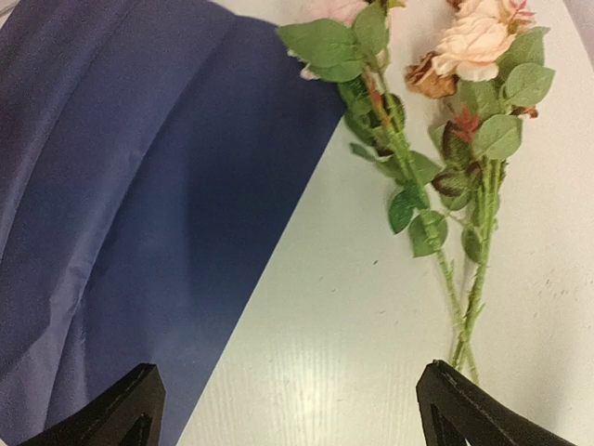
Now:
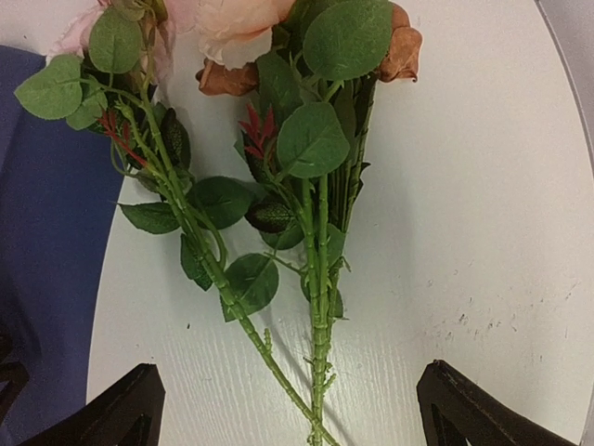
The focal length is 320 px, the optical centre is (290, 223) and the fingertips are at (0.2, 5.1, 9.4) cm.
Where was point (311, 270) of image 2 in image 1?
[485, 221]
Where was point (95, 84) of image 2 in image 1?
[357, 53]
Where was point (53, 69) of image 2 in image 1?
[319, 27]
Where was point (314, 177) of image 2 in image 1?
[492, 160]
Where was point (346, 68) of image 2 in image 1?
[524, 99]
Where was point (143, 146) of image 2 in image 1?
[382, 111]
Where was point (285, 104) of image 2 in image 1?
[483, 111]
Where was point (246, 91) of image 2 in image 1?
[441, 96]
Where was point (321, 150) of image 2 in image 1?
[503, 144]
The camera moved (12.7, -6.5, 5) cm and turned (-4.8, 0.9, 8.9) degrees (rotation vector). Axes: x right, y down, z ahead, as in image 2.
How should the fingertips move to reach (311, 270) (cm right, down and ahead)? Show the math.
Same point in image 1: (485, 221)
Lens distortion: too large to triangulate
Estimated depth ≈ 15.9 cm
Right of the camera = (x − centre x) × depth / focal length = (311 − 290) × 15.9 / 320 = 1.0 cm
Down from the camera = (y − centre y) × depth / focal length = (270 − 223) × 15.9 / 320 = 2.3 cm
From the fingertips = (right, down, depth) − fingertips = (1.0, 2.3, 15.9) − (0.2, 5.1, 9.4) = (0.8, -2.8, 6.5) cm
Between the fingers? no
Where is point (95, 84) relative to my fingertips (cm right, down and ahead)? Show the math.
Same point in image 1: (357, 53)
Lens distortion: too large to triangulate
Estimated depth ≈ 13.8 cm
Right of the camera ≈ -10.4 cm
Down from the camera ≈ -7.4 cm
From the fingertips = (right, down, depth) − fingertips = (-10.4, -7.4, 13.8) − (0.2, 5.1, 9.4) = (-10.6, -12.5, 4.4) cm
Between the fingers? no
